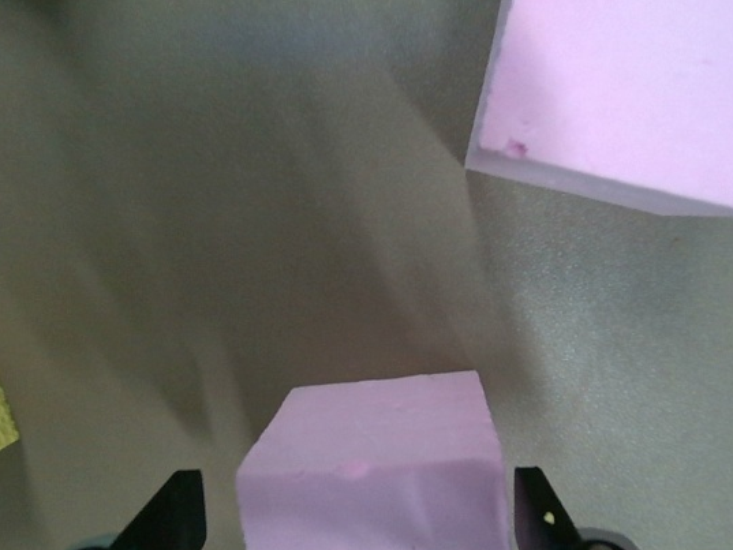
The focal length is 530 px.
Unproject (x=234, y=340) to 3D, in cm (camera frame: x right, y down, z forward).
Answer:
(-4.4, 2.2, 17.7)

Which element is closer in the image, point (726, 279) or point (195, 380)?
point (726, 279)

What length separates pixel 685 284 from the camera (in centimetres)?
15.8

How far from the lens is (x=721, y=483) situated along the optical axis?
0.165 metres

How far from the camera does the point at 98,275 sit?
0.179 m

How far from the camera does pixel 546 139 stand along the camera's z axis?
10.3cm

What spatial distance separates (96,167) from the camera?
0.174 m

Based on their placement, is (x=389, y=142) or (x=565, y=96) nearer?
(x=565, y=96)

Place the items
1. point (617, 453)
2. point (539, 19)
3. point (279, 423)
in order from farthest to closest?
1. point (617, 453)
2. point (279, 423)
3. point (539, 19)

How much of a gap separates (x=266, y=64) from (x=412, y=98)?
0.150 feet

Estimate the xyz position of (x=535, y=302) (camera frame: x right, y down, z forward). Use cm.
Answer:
(5.3, 0.9, 16.4)

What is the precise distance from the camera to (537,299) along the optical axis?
163 millimetres

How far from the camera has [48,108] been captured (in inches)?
6.82

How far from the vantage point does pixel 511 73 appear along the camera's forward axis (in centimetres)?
10.2

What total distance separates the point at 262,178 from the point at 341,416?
0.078m

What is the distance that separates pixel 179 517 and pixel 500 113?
4.82 inches

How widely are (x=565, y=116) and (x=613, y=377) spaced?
0.098m

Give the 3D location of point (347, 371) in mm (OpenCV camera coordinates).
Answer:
(-6, 32, 174)

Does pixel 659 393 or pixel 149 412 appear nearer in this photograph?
pixel 659 393

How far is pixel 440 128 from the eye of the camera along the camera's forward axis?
0.160 meters

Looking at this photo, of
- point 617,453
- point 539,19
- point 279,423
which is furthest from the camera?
point 617,453

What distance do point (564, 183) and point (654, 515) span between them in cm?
11.9

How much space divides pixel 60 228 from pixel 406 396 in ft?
0.412
